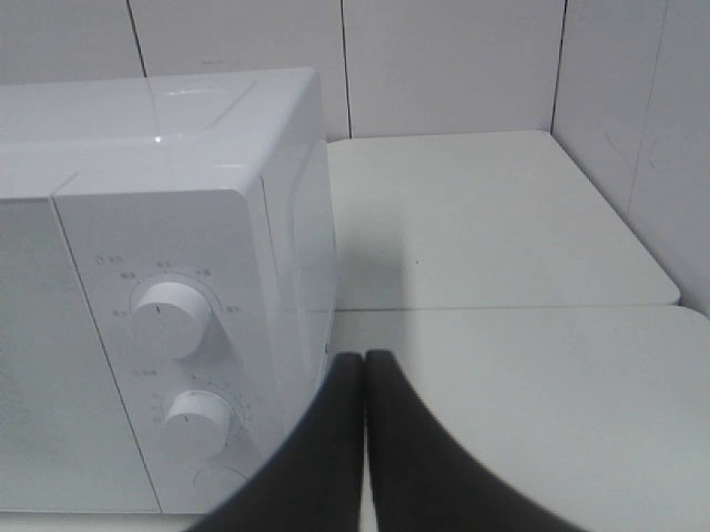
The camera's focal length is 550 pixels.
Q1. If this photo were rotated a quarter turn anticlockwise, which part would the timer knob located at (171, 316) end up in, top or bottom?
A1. Bottom.

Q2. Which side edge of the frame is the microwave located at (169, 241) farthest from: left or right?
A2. Right.

